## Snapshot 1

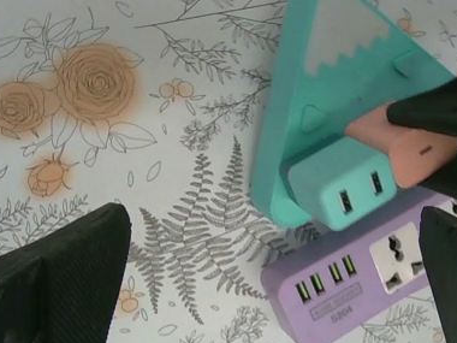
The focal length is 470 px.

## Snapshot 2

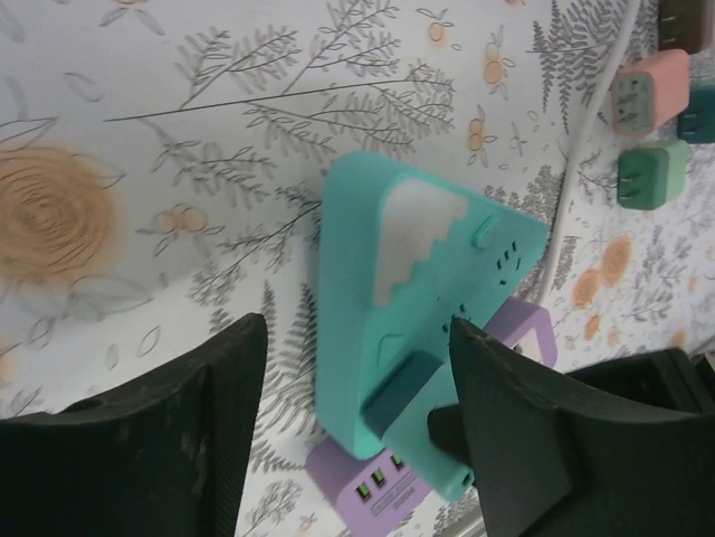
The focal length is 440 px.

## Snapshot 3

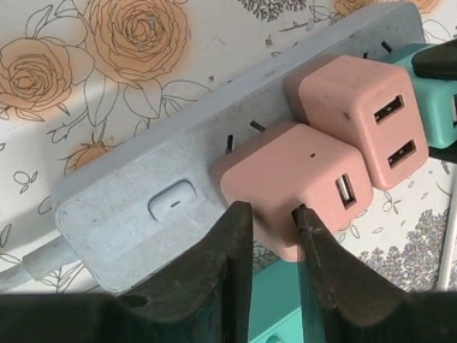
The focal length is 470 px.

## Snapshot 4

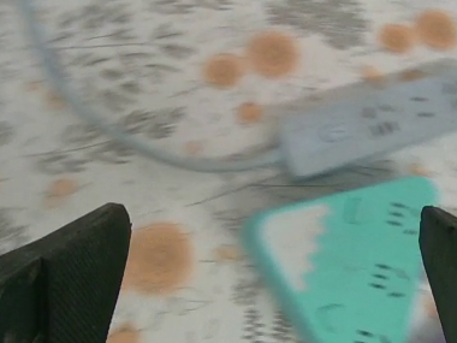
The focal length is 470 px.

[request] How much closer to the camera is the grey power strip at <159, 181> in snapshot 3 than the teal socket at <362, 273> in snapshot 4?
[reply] 0.118m.
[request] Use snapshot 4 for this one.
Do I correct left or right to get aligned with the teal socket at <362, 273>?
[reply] Right.
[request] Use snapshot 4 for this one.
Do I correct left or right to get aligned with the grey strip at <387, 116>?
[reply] Right.
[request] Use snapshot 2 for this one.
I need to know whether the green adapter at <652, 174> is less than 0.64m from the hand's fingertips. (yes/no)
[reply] Yes.
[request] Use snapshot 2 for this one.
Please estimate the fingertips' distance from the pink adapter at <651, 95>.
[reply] 0.255m.
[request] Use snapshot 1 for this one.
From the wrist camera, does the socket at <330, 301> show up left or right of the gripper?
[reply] Right.
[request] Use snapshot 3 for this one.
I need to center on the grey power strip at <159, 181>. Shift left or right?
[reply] Left.
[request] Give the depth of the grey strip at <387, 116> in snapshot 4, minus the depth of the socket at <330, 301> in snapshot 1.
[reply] 0.065m.
